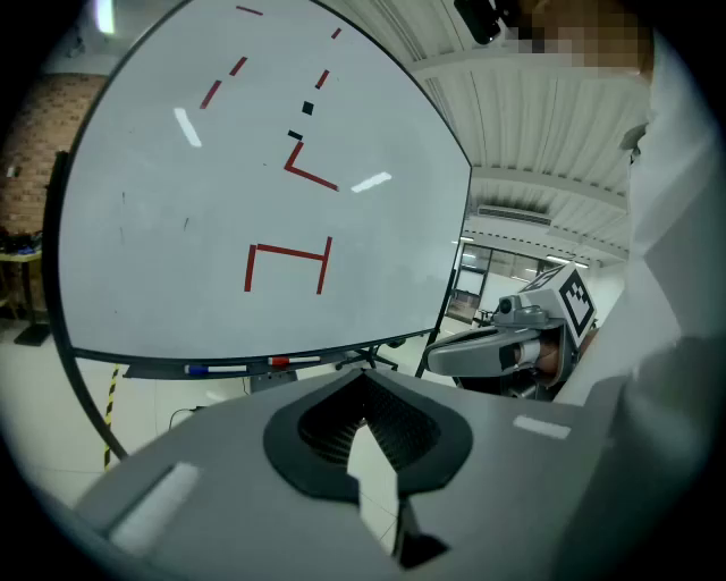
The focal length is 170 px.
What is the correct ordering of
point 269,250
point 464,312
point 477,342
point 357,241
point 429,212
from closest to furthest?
1. point 477,342
2. point 269,250
3. point 357,241
4. point 429,212
5. point 464,312

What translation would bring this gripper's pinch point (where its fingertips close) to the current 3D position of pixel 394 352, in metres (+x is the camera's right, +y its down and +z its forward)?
(0.397, 0.835, 2.120)

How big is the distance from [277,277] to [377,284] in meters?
0.259

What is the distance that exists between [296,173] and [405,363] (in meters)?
2.243

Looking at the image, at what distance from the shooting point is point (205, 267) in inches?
8.20

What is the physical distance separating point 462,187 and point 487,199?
283.5cm

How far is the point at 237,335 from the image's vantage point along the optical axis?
264mm

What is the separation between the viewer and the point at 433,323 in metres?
0.795

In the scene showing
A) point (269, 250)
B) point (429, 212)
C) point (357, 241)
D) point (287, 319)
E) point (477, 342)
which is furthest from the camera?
point (429, 212)

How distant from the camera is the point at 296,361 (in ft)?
1.090

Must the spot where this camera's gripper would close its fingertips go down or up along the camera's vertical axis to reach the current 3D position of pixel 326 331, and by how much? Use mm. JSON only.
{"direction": "down", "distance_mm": 53}

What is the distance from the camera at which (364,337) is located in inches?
19.23

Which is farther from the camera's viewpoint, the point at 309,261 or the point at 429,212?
the point at 429,212

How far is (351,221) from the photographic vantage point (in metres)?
0.359

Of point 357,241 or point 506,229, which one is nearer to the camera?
point 357,241

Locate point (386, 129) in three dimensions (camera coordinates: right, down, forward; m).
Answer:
(0.055, -0.400, 0.341)

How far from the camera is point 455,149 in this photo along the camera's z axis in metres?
0.563

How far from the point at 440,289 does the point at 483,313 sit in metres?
3.900

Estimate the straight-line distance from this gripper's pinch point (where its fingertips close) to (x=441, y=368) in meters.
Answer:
0.065

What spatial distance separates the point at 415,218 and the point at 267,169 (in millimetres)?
420

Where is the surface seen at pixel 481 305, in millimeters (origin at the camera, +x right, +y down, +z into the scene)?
(2979, 469, 3849)

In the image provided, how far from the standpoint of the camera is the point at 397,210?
44.0 cm

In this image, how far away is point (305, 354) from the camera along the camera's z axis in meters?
0.369

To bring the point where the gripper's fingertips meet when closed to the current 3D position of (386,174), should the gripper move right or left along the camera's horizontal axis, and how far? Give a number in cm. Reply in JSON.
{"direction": "right", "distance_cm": 4.7}

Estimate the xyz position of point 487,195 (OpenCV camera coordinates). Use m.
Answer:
(2.180, -1.633, 2.440)

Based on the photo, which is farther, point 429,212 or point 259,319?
point 429,212

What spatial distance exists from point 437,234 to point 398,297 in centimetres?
29.5
